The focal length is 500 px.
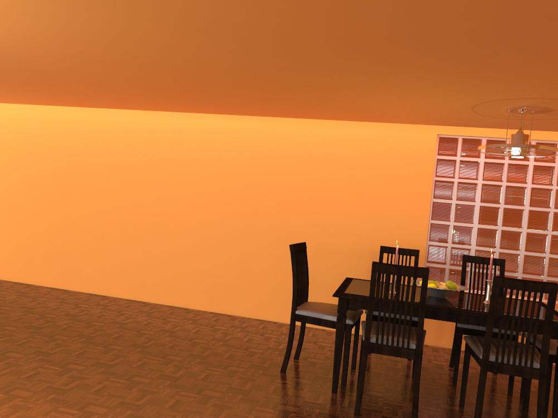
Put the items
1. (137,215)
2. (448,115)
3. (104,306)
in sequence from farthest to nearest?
1. (137,215)
2. (104,306)
3. (448,115)

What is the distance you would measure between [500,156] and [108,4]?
10.5 ft

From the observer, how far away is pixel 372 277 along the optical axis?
252 cm

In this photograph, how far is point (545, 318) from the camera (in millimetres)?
2361

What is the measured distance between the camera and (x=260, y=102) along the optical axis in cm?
338

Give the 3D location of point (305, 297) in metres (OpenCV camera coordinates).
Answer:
(0.18, 0.59, 3.32)

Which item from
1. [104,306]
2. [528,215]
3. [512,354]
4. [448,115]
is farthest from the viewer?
[104,306]

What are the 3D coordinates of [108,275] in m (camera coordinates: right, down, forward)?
(-1.63, 0.64, 4.72)

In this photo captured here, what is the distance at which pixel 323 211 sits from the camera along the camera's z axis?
4.24 metres

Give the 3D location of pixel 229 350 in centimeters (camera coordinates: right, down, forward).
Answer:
(-34, 98, 342)

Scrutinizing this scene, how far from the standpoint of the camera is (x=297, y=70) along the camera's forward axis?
244cm

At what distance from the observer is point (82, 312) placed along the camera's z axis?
4.04 m

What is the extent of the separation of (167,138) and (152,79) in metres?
1.66

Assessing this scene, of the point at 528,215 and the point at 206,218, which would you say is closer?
the point at 528,215

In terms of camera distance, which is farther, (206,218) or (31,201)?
(31,201)

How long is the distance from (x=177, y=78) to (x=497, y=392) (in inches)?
107

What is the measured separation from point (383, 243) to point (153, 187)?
2.15m

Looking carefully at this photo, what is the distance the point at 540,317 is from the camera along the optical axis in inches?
103

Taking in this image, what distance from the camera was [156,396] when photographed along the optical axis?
8.36 feet

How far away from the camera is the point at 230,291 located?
4.43 m

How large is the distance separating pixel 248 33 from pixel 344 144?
2.34 metres

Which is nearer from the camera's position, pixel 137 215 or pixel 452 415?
pixel 452 415

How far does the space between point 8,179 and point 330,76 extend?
3.91m
